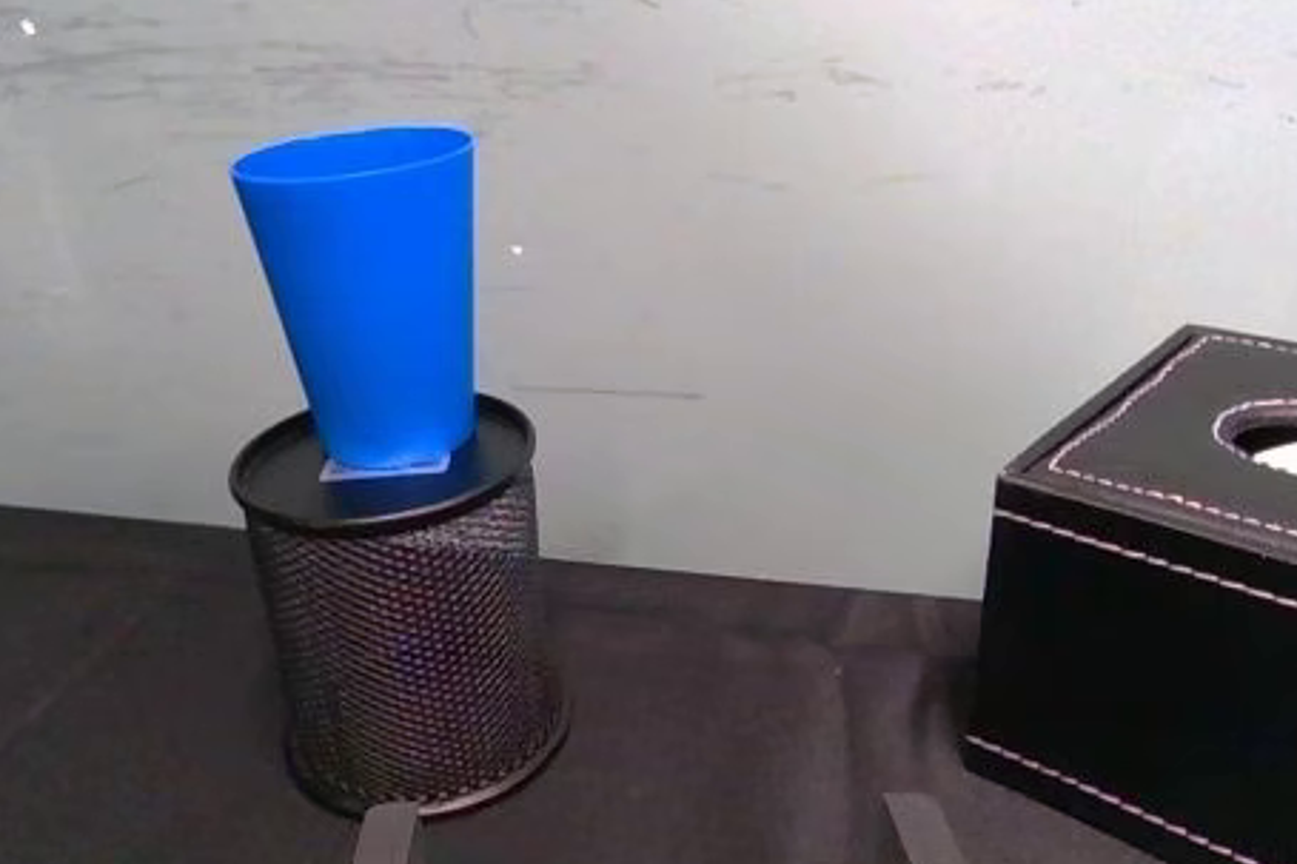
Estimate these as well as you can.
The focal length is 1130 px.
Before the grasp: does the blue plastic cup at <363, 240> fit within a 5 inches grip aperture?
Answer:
yes
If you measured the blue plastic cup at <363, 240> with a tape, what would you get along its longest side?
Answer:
3.8 inches
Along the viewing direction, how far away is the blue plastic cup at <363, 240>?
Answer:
10.7 inches
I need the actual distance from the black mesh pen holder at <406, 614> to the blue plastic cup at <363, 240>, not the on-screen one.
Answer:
3.7 inches
